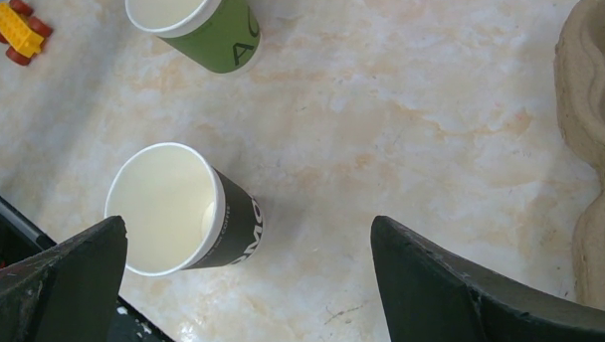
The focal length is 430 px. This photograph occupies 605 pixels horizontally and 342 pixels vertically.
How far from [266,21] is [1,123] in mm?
375

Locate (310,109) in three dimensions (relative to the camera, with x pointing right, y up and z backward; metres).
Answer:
(0.006, 0.053, -0.378)

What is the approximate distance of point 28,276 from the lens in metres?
0.084

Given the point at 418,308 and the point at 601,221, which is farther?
the point at 601,221

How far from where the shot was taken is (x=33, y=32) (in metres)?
0.500

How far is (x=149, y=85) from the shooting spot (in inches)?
17.57

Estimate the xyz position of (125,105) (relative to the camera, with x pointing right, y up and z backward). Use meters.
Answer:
(-0.193, 0.071, -0.451)

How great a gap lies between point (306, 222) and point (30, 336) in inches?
11.04

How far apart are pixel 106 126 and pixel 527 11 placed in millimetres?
407

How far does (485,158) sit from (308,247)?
0.147 m

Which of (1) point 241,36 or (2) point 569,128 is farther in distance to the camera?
(1) point 241,36

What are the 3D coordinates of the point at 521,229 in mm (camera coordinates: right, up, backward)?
(147, -39, -305)

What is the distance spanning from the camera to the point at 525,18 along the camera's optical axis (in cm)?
33.9

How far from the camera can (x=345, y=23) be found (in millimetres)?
388

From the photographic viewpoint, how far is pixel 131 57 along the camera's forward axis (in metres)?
0.466

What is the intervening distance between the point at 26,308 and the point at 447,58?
13.39 inches

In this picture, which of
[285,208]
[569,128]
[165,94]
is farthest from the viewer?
[165,94]

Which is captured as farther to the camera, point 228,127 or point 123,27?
point 123,27

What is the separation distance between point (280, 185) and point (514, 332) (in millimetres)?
303

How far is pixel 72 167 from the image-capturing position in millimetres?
455

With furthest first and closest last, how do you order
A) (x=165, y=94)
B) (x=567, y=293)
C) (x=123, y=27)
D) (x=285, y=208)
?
(x=123, y=27), (x=165, y=94), (x=285, y=208), (x=567, y=293)

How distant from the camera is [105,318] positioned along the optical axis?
12.2 cm

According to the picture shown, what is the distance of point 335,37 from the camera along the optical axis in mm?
388
